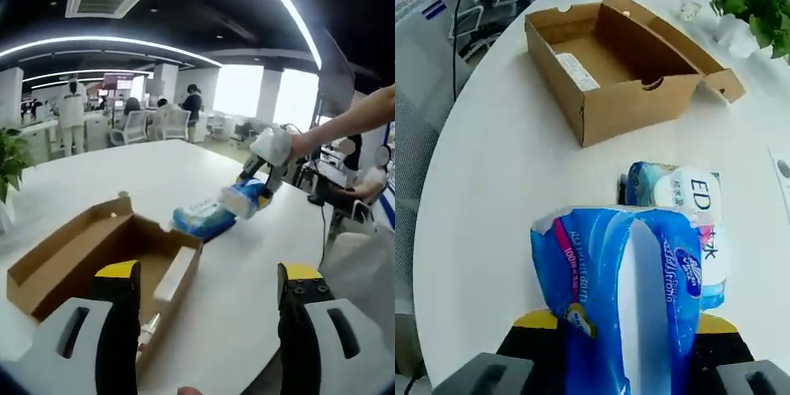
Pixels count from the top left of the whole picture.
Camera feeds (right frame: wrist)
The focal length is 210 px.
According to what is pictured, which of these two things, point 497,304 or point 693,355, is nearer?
point 693,355

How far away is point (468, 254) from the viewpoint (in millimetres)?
205

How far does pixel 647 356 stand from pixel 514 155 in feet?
0.820

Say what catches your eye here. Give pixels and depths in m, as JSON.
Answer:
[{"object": "shoe box", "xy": [615, 61], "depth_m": 0.331}]

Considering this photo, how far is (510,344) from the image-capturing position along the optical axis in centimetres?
6.4

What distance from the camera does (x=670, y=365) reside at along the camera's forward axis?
0.054 meters

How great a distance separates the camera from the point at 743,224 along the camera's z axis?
230mm

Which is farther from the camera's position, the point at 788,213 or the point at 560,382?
the point at 788,213

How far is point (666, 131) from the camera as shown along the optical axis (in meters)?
0.275

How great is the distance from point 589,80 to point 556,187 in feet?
0.422

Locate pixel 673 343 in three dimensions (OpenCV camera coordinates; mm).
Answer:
(27, 52, 58)

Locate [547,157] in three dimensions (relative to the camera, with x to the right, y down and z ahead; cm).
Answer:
(-5.5, -4.9, 25.2)

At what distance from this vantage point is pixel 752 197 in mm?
247

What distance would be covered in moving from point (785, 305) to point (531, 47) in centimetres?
61.0

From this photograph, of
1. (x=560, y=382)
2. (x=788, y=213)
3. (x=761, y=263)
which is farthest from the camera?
(x=788, y=213)

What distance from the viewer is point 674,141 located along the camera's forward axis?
0.886 ft

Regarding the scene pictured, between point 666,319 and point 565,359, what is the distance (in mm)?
41

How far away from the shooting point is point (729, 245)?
0.718 feet
